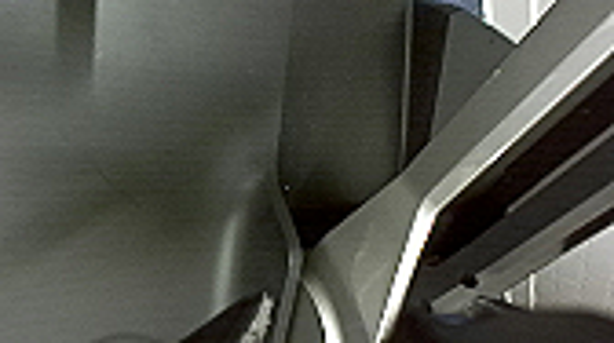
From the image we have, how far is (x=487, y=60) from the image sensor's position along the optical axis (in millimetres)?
389

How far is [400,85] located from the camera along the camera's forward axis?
0.369 metres

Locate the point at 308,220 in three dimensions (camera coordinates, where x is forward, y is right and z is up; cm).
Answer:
(31.7, 0.6, -3.9)

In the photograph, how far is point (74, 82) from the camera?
0.574 ft

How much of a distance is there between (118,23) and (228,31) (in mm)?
65

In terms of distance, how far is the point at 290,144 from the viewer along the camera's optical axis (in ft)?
0.974

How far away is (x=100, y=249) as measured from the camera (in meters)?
0.197

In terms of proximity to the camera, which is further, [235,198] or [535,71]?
[235,198]

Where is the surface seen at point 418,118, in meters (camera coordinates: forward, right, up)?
(0.366, 0.129, 0.070)

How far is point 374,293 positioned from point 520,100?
13.0 cm

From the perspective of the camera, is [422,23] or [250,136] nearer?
[250,136]

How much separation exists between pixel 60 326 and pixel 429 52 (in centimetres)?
39.4

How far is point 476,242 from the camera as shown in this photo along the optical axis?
0.170 meters

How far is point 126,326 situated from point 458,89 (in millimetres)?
384

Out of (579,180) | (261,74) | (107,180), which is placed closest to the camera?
(579,180)

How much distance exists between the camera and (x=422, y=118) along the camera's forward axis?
1.190 ft

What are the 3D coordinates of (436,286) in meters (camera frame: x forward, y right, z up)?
(0.182, 0.075, -0.059)

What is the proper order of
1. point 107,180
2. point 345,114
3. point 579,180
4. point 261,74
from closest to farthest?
point 579,180 → point 107,180 → point 261,74 → point 345,114

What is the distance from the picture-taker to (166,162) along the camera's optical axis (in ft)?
0.688

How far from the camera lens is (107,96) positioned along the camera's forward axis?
0.607ft

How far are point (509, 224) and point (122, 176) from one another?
214mm

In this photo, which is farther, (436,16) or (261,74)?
(436,16)

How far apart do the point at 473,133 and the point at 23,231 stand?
243 millimetres
